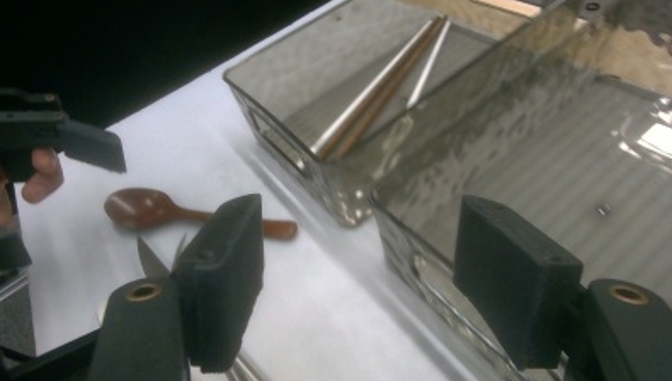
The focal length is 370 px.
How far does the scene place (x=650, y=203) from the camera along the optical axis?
244 mm

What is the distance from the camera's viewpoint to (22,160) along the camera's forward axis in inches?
8.63

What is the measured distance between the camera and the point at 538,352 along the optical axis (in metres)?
0.073

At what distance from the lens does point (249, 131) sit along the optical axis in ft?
1.222

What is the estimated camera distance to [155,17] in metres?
0.785

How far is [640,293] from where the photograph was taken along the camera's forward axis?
2.58 inches

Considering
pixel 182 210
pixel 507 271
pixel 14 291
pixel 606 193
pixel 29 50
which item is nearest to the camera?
pixel 507 271

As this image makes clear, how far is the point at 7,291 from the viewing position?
1138 mm

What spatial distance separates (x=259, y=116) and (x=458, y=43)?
0.239 m

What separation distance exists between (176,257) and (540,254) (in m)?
0.273

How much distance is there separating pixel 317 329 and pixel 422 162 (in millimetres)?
125

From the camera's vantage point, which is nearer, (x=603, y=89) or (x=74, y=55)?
(x=603, y=89)

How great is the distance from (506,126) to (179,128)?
1.054 feet

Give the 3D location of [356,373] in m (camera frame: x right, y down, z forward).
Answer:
(0.012, 0.108, 0.217)

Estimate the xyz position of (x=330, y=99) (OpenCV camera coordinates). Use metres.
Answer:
(-0.005, -0.092, 0.375)

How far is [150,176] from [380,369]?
28.2 cm

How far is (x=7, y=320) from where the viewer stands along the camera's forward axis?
1067mm

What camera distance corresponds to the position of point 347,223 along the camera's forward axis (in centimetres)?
27.4

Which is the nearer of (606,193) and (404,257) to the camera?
(404,257)

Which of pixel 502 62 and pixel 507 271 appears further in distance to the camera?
pixel 502 62

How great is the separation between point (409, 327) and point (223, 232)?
18.1 cm

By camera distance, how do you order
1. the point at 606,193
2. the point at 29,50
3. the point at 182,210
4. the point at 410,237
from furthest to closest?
the point at 29,50
the point at 182,210
the point at 606,193
the point at 410,237

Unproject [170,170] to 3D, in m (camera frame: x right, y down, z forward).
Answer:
(-0.163, -0.019, 0.359)
